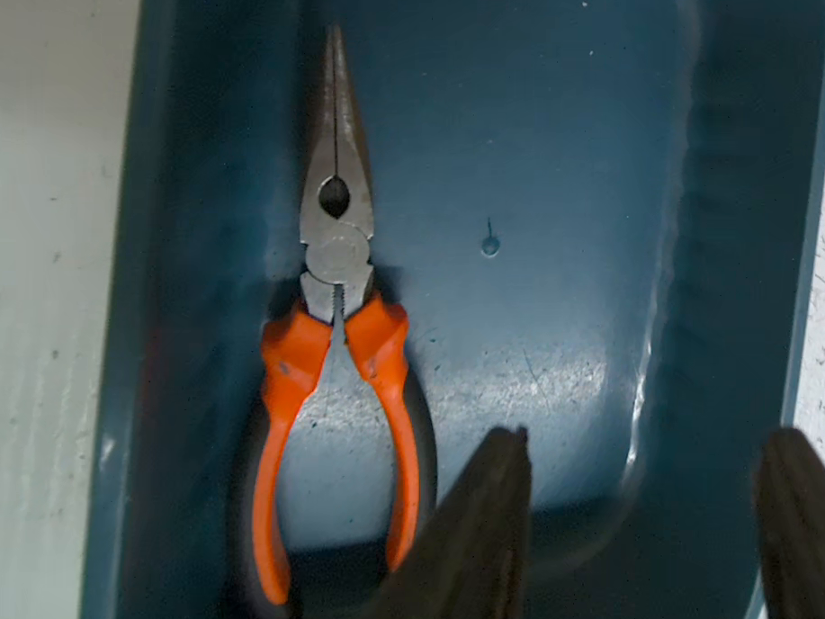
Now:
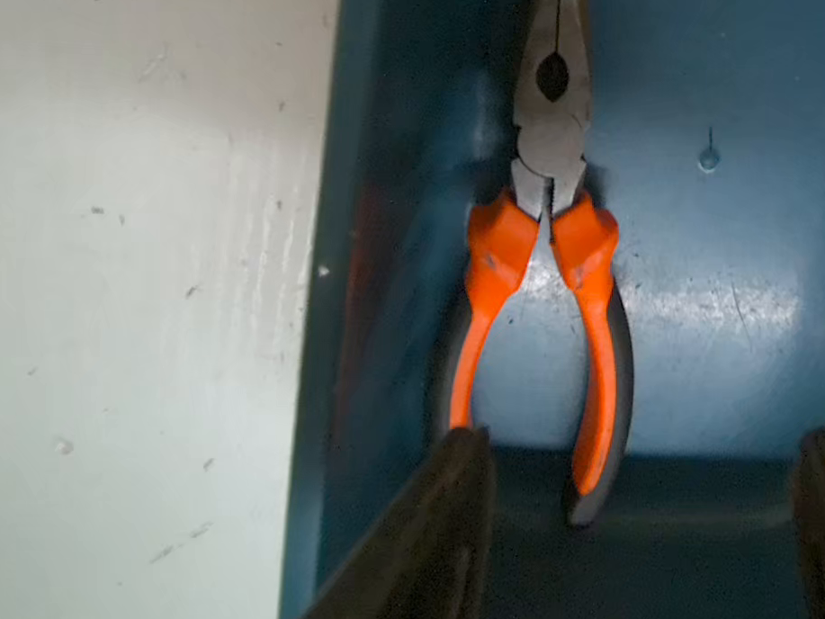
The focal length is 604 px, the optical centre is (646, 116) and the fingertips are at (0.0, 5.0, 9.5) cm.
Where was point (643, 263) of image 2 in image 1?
[440, 347]
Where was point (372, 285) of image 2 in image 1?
[161, 414]
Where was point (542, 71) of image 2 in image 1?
[325, 193]
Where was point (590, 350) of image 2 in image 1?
[392, 434]
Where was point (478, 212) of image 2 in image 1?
[271, 327]
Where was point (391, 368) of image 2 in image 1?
[184, 495]
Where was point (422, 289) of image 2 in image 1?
[217, 409]
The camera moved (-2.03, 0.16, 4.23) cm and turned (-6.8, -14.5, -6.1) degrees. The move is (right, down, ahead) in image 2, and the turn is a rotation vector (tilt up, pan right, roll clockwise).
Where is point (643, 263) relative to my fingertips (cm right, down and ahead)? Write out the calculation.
Match in image 1: (440, 347)
Lens distortion: small
With the camera's turn undone = (440, 347) rotated by (6.8, 14.5, 6.1) degrees = (587, 245)
Parallax in x = 587 − 643 = -56 px
Pixels from centre = 587 − 646 = -59 px
Depth = (focal length × move right − pixels from centre × move ahead) / parallax = (604 × (-2.03) − (-59) × 4.23) / (-56) = (-1226.12 − (-249.57)) / (-56) = -976.55 / (-56) = 17.4 cm
Right of the camera ≈ -0.1 cm
Down from the camera ≈ 4.0 cm
Offset = (right, down, depth) − fingertips = (-0.1, 4.0, 17.4) − (0.0, 5.0, 9.5) = (-0.1, -1.0, 7.9) cm
Between the fingers? no
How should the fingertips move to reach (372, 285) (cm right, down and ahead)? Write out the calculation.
Match in image 1: (161, 414)
Lens distortion: small, but non-square pixels can throw off triangulation
Depth by eye ≈ 10.8 cm
Right of the camera ≈ -4.9 cm
Down from the camera ≈ 2.8 cm
Offset = (right, down, depth) − fingertips = (-4.9, 2.8, 10.8) − (0.0, 5.0, 9.5) = (-4.9, -2.2, 1.3) cm
Between the fingers? no
